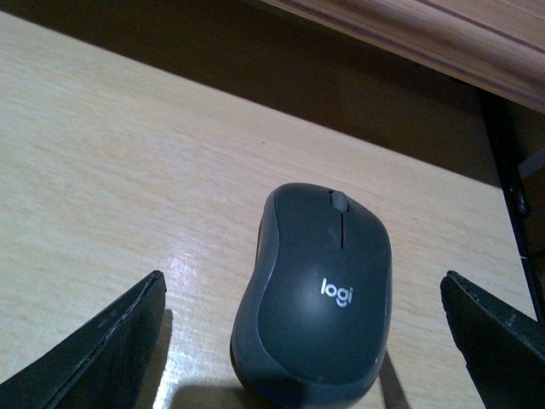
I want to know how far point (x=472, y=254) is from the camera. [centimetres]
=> 18.1 cm
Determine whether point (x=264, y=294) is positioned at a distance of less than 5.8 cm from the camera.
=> no
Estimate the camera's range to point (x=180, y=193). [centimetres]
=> 15.4 cm
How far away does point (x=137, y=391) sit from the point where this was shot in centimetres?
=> 8.6 cm
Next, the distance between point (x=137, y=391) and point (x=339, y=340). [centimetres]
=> 5.7 cm
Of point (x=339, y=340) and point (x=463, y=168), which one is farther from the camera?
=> point (x=463, y=168)
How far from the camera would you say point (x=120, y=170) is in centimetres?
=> 15.2 cm
